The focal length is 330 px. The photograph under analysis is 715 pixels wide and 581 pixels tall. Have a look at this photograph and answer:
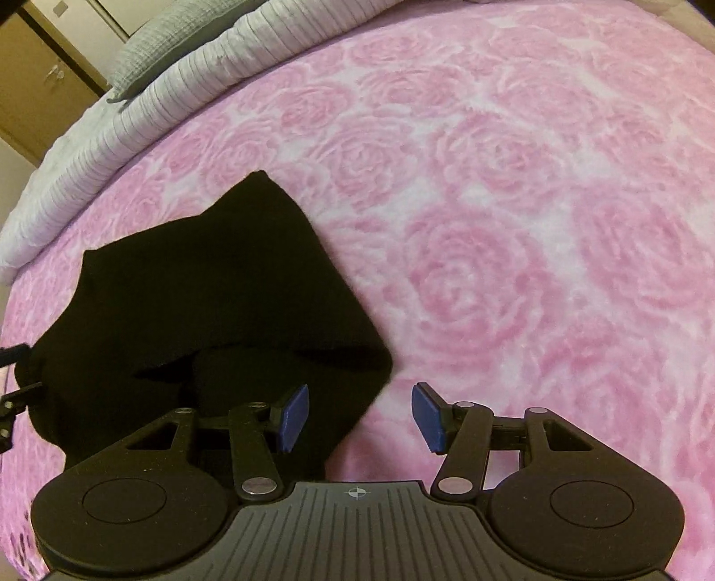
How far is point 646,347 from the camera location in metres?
0.154

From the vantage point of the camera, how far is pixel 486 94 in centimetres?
28.7

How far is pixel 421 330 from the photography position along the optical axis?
214 mm

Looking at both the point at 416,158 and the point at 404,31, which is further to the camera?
the point at 404,31

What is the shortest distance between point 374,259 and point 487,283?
0.286 ft

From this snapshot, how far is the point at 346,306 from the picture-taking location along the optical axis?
0.200 m

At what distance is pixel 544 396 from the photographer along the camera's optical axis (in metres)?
0.171

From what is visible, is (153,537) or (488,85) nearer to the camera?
(153,537)

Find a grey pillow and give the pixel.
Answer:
[178, 40]

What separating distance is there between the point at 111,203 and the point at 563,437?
76.5 cm

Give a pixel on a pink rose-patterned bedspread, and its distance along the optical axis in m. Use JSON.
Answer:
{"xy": [513, 201], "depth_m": 0.229}

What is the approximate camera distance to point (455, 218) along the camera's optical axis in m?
0.240

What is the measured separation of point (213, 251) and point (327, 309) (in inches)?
4.19

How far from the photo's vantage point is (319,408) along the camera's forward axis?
18.3 centimetres

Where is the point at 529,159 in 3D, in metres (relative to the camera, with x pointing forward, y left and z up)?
(0.242, -0.146, 0.130)

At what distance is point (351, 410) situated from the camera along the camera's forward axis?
0.190m

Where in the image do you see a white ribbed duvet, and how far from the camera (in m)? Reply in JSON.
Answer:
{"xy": [148, 111], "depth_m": 0.419}

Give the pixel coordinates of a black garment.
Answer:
[209,286]

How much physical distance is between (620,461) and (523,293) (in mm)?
160

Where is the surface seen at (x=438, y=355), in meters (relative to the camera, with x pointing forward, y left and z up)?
(0.203, -0.048, -0.028)
